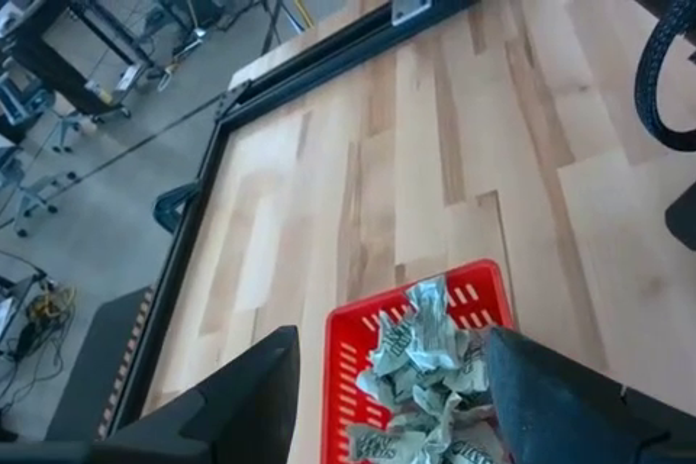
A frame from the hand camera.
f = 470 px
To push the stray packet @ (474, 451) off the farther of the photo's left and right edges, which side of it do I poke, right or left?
right
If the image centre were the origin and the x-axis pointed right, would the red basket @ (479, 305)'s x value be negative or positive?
positive
